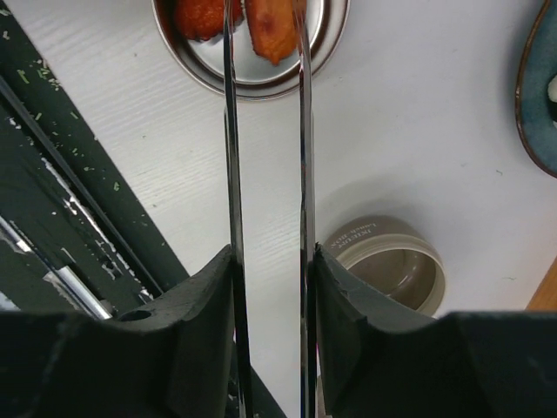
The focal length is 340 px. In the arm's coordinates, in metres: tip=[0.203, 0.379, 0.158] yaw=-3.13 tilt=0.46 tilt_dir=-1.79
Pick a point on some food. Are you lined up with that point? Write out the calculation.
Food: at (271, 23)
Going straight down, the gripper lands at: (255, 155)
Offset right in the image ≈ 0.011 m
Offset up in the image ≈ 0.094 m
Image right, in the arm's axes = (cos(yaw), sin(yaw)) = (cos(-3.13), sin(-3.13)) = (-1.000, -0.012)
Image up, in the arm's axes = (-sin(yaw), cos(yaw)) = (0.012, -1.000)
Move = offset right × image right + offset up × image up = 0.011 × (-1.000, -0.012) + 0.094 × (0.012, -1.000) = (-0.010, -0.094) m
New position = tip + move = (0.203, 0.379) + (-0.010, -0.094) = (0.193, 0.285) m
Length of the move = √((-0.010)² + (-0.094)²) = 0.095 m
Lined up (within 0.02 m)? 0.095 ≥ 0.02, so no
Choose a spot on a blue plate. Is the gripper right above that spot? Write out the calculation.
Blue plate: at (538, 64)
Going straight down, the gripper lands at: (255, 155)
Offset right in the image ≈ 0.213 m
Offset up in the image ≈ 0.072 m
Image right, in the arm's axes = (cos(yaw), sin(yaw)) = (cos(-3.13), sin(-3.13)) = (-1.000, -0.012)
Image up, in the arm's axes = (-sin(yaw), cos(yaw)) = (0.012, -1.000)
Move = offset right × image right + offset up × image up = 0.213 × (-1.000, -0.012) + 0.072 × (0.012, -1.000) = (-0.212, -0.075) m
New position = tip + move = (0.203, 0.379) + (-0.212, -0.075) = (-0.009, 0.304) m
Length of the move = √((-0.212)² + (-0.075)²) = 0.225 m
Lined up (within 0.02 m)? 0.225 ≥ 0.02, so no
